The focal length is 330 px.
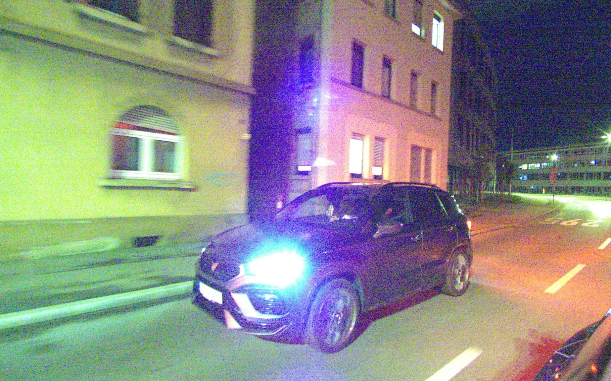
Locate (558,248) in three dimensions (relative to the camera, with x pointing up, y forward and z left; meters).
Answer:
(-1.45, 8.88, -6.61)

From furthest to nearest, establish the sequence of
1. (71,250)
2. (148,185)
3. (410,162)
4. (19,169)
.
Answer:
(410,162)
(148,185)
(71,250)
(19,169)

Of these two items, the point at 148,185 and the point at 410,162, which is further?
the point at 410,162

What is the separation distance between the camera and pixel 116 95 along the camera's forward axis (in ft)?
21.5

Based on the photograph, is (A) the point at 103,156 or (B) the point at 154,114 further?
(B) the point at 154,114

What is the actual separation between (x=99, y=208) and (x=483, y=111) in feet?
134

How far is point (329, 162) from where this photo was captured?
35.7 ft

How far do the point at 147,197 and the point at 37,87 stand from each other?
265 cm

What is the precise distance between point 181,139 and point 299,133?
514 centimetres

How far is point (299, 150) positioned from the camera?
1202 centimetres

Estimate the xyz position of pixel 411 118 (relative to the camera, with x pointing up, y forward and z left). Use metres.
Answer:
(2.98, 14.29, -4.52)

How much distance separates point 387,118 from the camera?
13063 mm

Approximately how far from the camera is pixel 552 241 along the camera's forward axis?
9.97 m

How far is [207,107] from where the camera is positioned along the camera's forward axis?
7897mm

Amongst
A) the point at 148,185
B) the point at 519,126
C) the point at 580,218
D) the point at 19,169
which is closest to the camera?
the point at 19,169

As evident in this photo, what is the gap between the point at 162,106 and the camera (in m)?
7.18

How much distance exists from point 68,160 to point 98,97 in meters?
1.29

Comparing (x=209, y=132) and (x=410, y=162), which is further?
(x=410, y=162)

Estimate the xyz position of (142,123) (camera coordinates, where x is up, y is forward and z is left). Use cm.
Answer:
(140, 711, 352)

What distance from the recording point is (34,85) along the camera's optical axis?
5.67 meters

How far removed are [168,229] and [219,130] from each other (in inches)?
102

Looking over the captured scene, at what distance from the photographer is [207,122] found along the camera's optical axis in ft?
26.0

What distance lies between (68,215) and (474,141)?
37222 millimetres
